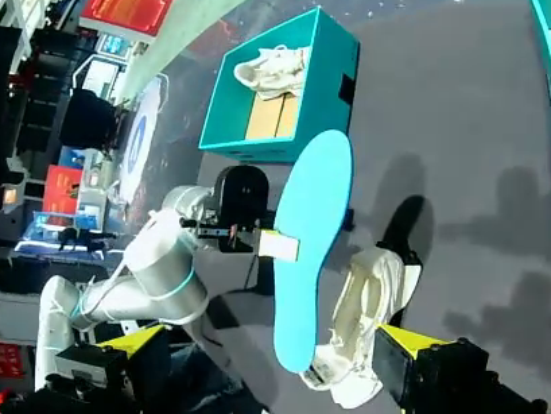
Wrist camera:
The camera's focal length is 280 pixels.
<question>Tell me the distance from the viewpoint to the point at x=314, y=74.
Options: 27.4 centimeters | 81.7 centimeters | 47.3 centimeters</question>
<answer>47.3 centimeters</answer>
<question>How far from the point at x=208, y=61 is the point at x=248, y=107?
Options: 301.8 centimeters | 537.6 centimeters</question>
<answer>301.8 centimeters</answer>
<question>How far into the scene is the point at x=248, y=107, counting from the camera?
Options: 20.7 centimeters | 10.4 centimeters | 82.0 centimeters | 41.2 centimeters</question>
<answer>82.0 centimeters</answer>
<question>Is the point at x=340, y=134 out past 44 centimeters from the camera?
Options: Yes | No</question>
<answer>No</answer>
